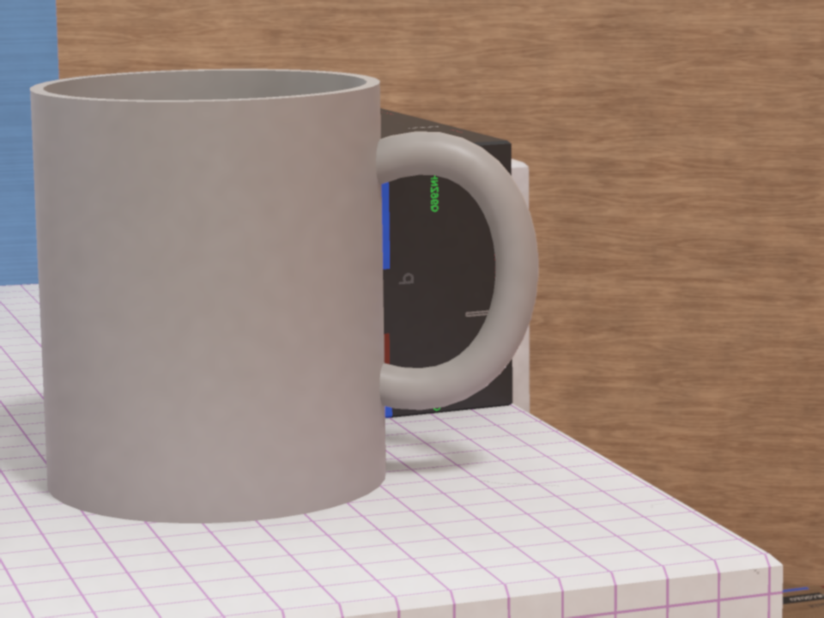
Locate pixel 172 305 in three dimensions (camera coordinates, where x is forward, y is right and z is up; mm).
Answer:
(515, -53, 1)

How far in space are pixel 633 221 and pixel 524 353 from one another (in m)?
1.05

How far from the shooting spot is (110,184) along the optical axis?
1.686ft

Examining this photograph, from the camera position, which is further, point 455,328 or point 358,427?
point 455,328

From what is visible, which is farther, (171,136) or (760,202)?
(760,202)

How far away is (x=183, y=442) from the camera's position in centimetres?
52.0

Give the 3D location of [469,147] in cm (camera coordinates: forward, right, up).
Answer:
(54.0, 1.3, 3.7)

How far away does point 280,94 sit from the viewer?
22.86 inches

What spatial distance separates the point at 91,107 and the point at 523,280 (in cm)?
10.7

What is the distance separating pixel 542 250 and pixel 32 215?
262.8 cm

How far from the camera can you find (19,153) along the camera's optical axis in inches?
32.26

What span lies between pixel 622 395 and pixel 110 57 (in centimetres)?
91.7

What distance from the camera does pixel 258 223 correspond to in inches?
20.22

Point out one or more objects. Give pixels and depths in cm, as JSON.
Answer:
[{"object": "mug", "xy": [238, 289], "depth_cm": 51.5}]

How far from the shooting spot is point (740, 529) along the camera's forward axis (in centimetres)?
344.5

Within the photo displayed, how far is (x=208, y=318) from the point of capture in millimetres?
515

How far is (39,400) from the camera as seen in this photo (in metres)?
0.65

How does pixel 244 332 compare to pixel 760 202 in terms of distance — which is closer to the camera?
pixel 244 332
